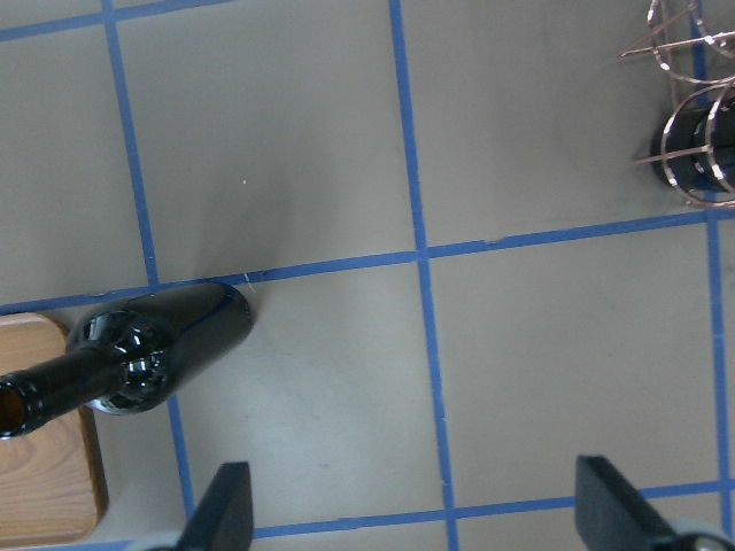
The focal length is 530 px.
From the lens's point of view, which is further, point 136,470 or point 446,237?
point 136,470

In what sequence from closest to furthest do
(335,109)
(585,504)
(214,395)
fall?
(585,504)
(335,109)
(214,395)

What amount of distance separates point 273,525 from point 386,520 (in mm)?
105

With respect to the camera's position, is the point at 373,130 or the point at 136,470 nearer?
the point at 373,130

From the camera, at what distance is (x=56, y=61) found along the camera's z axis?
46.0 centimetres

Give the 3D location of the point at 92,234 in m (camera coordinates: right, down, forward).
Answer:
(-0.253, -0.033, 0.475)

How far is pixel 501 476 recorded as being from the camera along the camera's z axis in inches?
18.81

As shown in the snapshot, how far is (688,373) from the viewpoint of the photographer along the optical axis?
1.507 ft

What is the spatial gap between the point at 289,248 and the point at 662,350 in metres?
0.335

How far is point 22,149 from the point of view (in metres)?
0.470

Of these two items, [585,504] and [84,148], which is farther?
[84,148]

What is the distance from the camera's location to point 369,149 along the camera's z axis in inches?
17.85

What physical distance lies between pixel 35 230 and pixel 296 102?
26.4cm

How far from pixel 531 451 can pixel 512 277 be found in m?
0.158

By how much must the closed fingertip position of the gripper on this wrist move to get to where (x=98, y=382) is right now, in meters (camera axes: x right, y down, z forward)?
(-0.148, -0.005, 0.104)

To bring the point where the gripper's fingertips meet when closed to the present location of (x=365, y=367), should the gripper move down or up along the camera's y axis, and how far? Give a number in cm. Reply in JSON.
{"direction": "down", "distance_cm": 2.6}

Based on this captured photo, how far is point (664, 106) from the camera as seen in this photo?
0.437 meters

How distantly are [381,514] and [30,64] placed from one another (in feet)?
1.670

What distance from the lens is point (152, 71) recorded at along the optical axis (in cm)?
45.6

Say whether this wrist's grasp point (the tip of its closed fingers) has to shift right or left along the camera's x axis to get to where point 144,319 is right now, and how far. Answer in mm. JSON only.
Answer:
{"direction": "left", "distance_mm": 148}

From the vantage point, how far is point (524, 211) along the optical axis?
452mm

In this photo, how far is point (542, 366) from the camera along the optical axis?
465 mm

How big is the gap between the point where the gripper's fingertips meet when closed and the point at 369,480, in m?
0.350

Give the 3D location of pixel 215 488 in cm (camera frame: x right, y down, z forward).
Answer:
(-3.8, 5.2, 12.8)

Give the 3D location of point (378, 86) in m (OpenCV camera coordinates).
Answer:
(0.003, -0.156, 0.447)

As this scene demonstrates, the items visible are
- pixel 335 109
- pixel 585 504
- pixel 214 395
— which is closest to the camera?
pixel 585 504

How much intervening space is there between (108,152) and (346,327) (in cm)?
26.0
